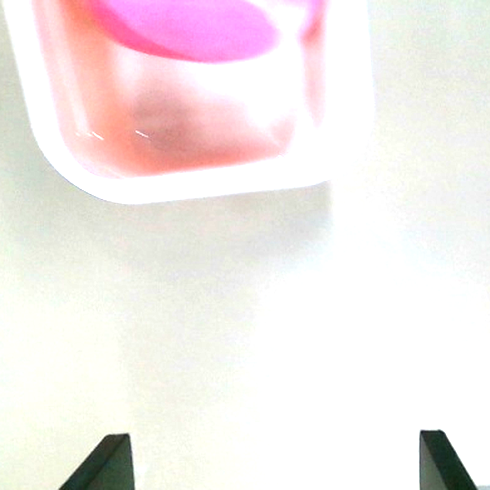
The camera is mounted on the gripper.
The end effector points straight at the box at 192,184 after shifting 7.0 cm left and 9.4 cm up.
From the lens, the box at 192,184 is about 34.9 cm away.
